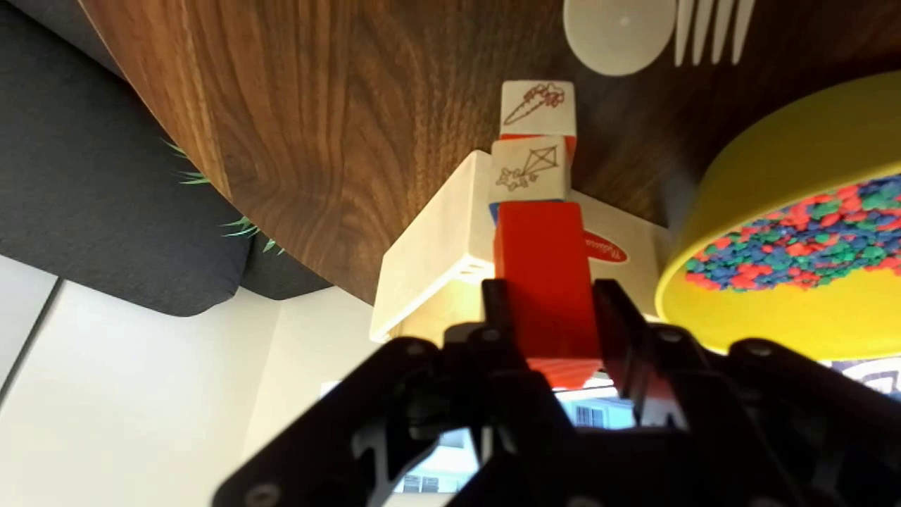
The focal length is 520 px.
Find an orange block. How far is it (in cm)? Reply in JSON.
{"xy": [539, 241], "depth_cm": 17.3}
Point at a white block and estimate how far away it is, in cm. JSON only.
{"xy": [536, 101], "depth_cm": 21.0}
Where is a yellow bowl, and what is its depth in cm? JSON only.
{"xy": [821, 146], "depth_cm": 17.2}
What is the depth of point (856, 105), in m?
0.181
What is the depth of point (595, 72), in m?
0.210
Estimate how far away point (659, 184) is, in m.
0.266
